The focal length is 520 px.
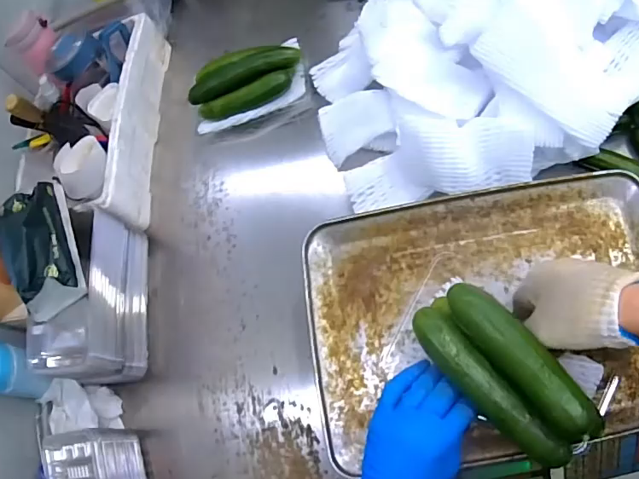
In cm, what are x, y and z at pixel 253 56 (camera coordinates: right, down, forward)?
(-10.6, -25.5, 70.9)

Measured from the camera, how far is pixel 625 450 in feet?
1.315

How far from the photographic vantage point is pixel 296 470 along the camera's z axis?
563mm

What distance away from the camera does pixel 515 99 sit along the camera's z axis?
498 millimetres

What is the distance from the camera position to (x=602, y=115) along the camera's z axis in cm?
45.4

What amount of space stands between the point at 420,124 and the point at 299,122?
22.5cm

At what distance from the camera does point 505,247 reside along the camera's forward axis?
1.487 ft

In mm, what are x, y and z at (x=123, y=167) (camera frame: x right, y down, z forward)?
(-277, -100, 684)

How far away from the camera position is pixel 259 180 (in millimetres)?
697

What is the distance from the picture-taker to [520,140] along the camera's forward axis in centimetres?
48.3

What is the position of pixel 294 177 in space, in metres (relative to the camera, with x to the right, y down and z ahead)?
(-0.034, -0.079, 0.678)

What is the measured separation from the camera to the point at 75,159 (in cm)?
65.0

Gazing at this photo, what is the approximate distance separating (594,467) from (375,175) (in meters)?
0.405

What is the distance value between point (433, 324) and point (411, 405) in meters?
0.067

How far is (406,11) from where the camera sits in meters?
0.635
